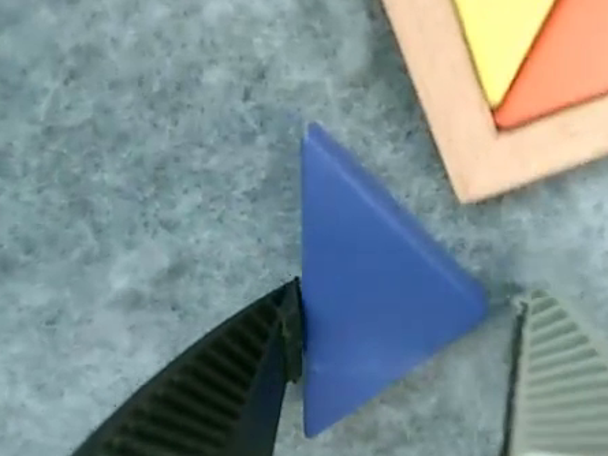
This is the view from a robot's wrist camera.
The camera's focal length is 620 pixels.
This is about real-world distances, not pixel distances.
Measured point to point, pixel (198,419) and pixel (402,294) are 4 cm apart.
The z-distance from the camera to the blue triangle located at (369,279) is 11 cm.
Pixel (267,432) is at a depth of 11 cm.
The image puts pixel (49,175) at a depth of 12 cm.
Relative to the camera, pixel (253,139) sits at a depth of 11 cm.
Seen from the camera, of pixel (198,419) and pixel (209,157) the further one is pixel (209,157).
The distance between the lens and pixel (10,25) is 10 cm.
